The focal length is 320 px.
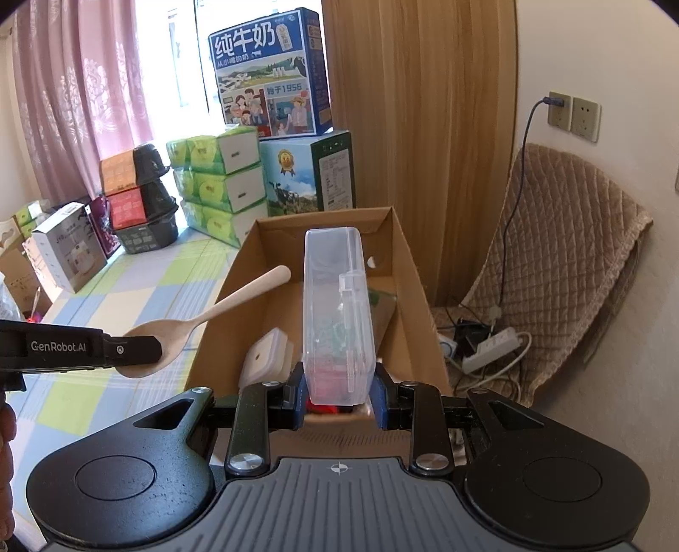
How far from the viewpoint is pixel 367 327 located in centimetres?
12.0

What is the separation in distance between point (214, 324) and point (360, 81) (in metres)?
0.625

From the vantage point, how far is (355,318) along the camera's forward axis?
0.399 feet

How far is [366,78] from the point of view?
0.606 meters

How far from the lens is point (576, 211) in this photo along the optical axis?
1.597 ft

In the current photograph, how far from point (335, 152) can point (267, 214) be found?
201 millimetres

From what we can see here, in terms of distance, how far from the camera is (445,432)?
0.223 ft

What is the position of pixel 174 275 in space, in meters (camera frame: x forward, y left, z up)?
(0.607, 0.347, 0.038)

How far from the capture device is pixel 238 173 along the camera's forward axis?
56.8 centimetres

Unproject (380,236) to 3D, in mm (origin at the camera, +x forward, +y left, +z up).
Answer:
(484, -64, 89)

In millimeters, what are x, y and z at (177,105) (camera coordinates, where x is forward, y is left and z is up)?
(1331, 872, 1012)

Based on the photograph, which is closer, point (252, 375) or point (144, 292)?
point (252, 375)

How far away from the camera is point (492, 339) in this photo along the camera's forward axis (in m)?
0.714

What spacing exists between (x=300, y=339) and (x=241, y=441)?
15.01 inches

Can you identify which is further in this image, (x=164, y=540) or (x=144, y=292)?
(x=144, y=292)

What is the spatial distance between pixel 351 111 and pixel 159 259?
1.876 feet

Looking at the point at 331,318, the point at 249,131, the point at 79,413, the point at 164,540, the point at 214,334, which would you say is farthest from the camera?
the point at 249,131

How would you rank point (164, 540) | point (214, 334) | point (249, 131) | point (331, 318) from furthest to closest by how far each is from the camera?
point (249, 131) > point (214, 334) > point (331, 318) > point (164, 540)

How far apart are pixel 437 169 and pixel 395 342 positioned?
552 mm

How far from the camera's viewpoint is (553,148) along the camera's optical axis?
56.9 cm

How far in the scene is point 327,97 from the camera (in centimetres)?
58.8

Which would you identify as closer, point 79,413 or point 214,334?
point 214,334

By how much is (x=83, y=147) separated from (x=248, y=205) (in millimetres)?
1467
